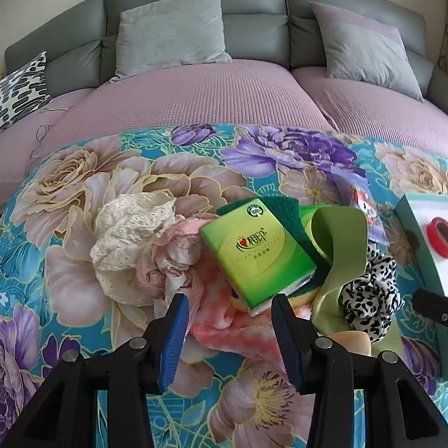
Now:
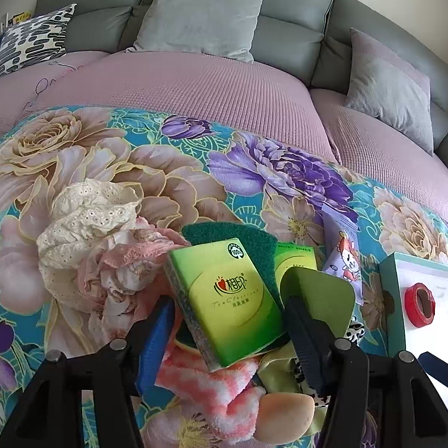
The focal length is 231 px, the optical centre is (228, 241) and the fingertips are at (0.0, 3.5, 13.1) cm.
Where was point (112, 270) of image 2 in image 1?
[164, 252]
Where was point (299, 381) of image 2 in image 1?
[350, 321]
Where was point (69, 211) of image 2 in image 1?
[114, 223]
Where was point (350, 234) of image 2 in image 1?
[361, 187]
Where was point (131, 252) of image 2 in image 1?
[174, 230]
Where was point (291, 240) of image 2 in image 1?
[312, 204]
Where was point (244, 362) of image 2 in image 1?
[299, 309]
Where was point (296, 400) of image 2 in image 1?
[351, 337]
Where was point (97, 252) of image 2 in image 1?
[149, 247]
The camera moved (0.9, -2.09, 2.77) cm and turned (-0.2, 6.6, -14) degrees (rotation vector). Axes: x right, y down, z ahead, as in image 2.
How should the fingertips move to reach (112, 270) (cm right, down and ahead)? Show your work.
Same point in image 1: (164, 252)
Lens distortion: large, but it mostly cancels out here
With the camera's turn undone = (164, 252) rotated by (0.2, -6.6, 14) degrees = (134, 232)
Parallax in y = 232 − 270 = -38 px
Pixels from centre = 232 − 241 = -9 px
Depth = (focal length × move down − pixels from centre × move ahead) / parallax = (231 × (-2.09) − (-9) × 2.77) / (-38) = (-482.79 − (-24.93)) / (-38) = -457.86 / (-38) = 12.0 cm
Right of the camera ≈ -6.6 cm
Down from the camera ≈ 1.7 cm
From the fingertips = (right, down, depth) − fingertips = (-6.6, 1.7, 12.0) − (0.0, 3.5, 13.1) = (-6.6, -1.8, -1.1) cm
Between the fingers? no
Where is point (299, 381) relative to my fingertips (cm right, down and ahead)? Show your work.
Same point in image 1: (350, 321)
Lens distortion: too large to triangulate
Depth by eye ≈ 14.9 cm
Right of the camera ≈ 5.5 cm
Down from the camera ≈ 10.9 cm
From the fingertips = (right, down, depth) − fingertips = (5.5, 10.9, 14.9) − (0.0, 3.5, 13.1) = (5.5, 7.4, 1.8) cm
Between the fingers? no
